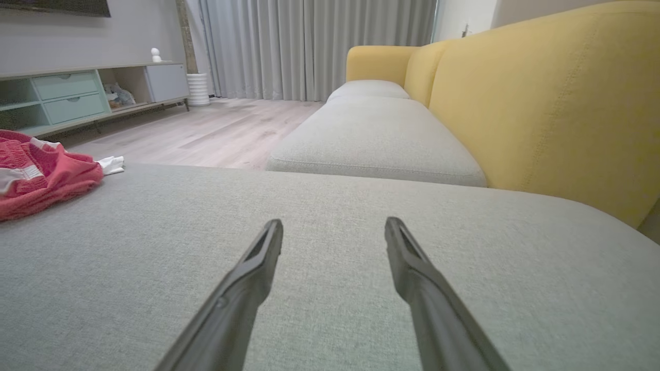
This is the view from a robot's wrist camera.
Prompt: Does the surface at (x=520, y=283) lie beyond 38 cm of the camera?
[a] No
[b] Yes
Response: [a] No

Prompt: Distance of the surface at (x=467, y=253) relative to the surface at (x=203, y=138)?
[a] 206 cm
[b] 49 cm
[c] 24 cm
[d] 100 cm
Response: [a] 206 cm

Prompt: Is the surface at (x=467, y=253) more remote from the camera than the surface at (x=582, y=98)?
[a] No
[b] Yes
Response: [a] No

